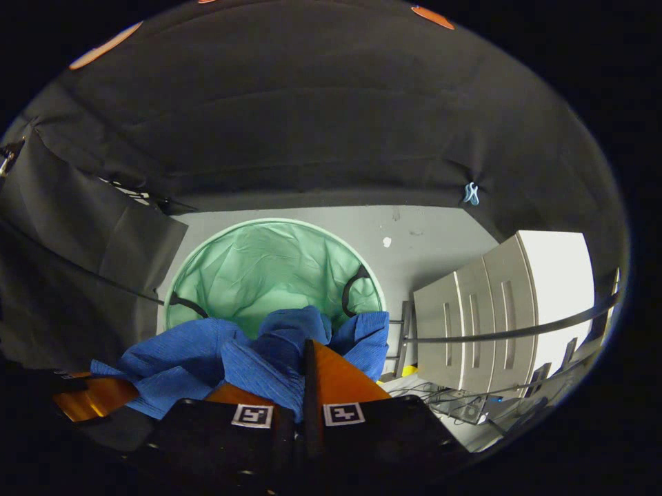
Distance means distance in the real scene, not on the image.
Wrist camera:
Q: If I drew a straight line from pixel <185, 110> to pixel <230, 221>, how long would it be? Tell me briefly.
A: My estimate is 27.5 inches.
Q: I'd like to know the distance between pixel <429, 291> and pixel <334, 165>. Tell me briefly.
A: About 25.1 inches.
Q: I need the depth offset of pixel <121, 203> relative to pixel <185, 110>, please. Tell me briefly.
A: Close to 6.3 inches.
Q: Find the real distance, not the image one, between pixel <229, 257> and pixel <121, 203>. Tell me briefly.
A: Straight line: 25.6 inches.
Q: Estimate how far from the lens pixel <328, 164> is. Tell me briefly.
A: Estimated at 31.9 inches.
Q: What distance is pixel <230, 221> from the camera at? Tell me briefly.
A: The camera is 40.3 inches from pixel <230, 221>.
